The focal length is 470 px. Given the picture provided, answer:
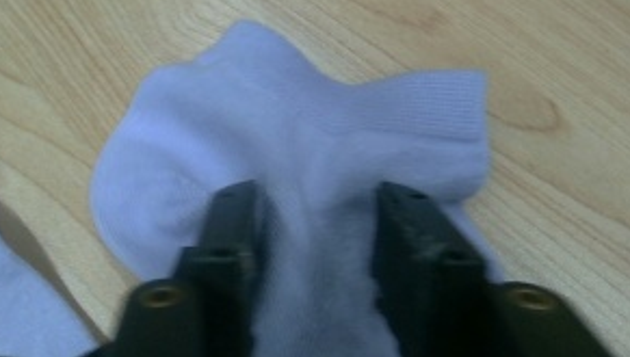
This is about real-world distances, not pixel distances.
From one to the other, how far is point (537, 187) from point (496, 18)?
5.0 cm

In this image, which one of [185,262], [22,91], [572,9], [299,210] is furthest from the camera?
[572,9]

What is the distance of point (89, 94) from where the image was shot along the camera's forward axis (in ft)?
0.40

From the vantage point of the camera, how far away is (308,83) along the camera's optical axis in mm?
109

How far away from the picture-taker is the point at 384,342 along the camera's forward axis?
0.09 metres

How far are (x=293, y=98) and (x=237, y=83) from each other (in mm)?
13

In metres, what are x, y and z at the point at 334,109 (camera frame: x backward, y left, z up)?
(-0.106, -0.004, 0.015)

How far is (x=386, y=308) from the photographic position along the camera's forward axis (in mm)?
86

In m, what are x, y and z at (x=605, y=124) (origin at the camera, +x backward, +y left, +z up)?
(-0.131, -0.075, 0.014)

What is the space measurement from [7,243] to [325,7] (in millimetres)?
104

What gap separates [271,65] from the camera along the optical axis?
0.11 meters

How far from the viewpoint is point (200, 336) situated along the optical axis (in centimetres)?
5.9

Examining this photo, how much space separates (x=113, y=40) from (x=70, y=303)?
7.1 cm

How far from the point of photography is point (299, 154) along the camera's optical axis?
0.332 ft

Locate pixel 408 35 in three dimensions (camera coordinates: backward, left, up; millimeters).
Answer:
(-135, -25, 39)

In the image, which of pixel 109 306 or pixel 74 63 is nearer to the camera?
pixel 109 306

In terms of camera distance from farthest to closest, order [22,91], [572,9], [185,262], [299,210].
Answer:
[572,9] > [22,91] > [299,210] > [185,262]

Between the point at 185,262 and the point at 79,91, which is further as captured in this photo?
the point at 79,91

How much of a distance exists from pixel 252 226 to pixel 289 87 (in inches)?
1.56

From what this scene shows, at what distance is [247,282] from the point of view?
0.233 ft

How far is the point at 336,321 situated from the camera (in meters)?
0.09

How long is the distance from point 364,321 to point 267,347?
19mm
